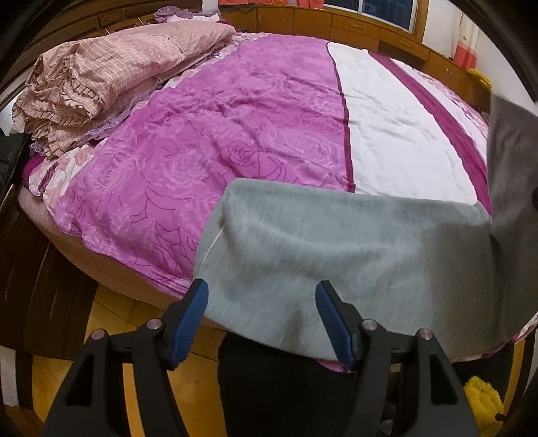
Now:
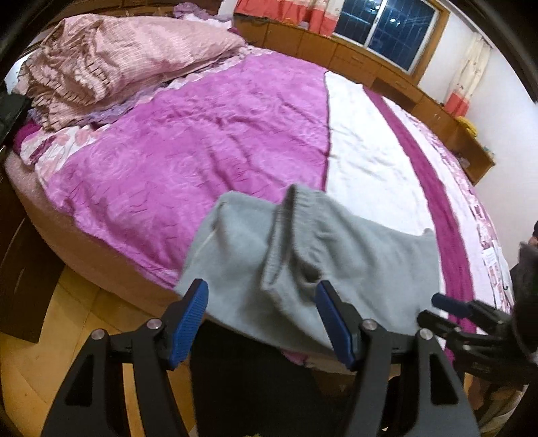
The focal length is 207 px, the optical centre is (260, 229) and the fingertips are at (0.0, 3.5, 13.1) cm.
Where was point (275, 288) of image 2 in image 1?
[294, 288]
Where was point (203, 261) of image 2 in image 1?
[213, 266]
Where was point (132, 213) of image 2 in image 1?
[133, 224]
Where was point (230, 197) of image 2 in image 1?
[237, 186]
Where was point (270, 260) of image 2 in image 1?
[287, 255]
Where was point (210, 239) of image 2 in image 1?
[218, 239]
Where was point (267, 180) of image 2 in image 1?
[280, 159]
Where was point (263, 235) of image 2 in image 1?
[281, 224]
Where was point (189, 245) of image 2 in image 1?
[196, 249]
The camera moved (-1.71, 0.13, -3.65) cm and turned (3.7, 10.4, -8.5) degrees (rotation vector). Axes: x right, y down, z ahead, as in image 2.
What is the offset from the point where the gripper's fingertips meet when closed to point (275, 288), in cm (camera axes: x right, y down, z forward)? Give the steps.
Match in image 1: (294, 288)
Lens distortion: small
With the camera's turn undone = (294, 288) rotated by (-3.7, -10.4, 8.5) degrees = (246, 304)
Shift in x = 246 - 275 = -29 px
Pixels from centre = 246 - 260 = -14 px
Depth = (focal length * move right - pixels from centre * move ahead) / shift = (207 * (-1.71) - (-14) * (-3.65)) / (-29) = (-353.97 - 51.1) / (-29) = -405.07 / (-29) = 14.0 cm
Right of the camera = (x - centre x) * depth / focal length = (275 - 260) * 14.0 / 207 = 1.0 cm
Down from the camera = (y - centre y) * depth / focal length = (288 - 229) * 14.0 / 207 = 4.0 cm
From the fingertips = (right, down, depth) - fingertips = (1.0, 4.0, 14.0) - (0.0, 3.5, 13.1) = (1.0, 0.5, 0.9) cm
Would the fingertips close on that exact spot? maybe
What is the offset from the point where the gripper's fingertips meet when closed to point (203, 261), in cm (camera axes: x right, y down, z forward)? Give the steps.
Match in image 1: (213, 266)
Lens distortion: small
With the camera's turn undone = (213, 266) rotated by (-3.7, -10.4, 8.5) degrees = (164, 272)
Shift in x = 164 - 203 = -39 px
Pixels from centre = 164 - 260 = -96 px
Depth = (focal length * move right - pixels from centre * move ahead) / shift = (207 * (-1.71) - (-96) * (-3.65)) / (-39) = (-353.97 - 350.4) / (-39) = -704.37 / (-39) = 18.1 cm
Right of the camera: about -5.2 cm
Down from the camera: about 2.9 cm
From the fingertips = (right, down, depth) - fingertips = (-5.2, 2.9, 18.1) - (0.0, 3.5, 13.1) = (-5.2, -0.6, 5.0) cm
Would the fingertips close on that exact spot? no
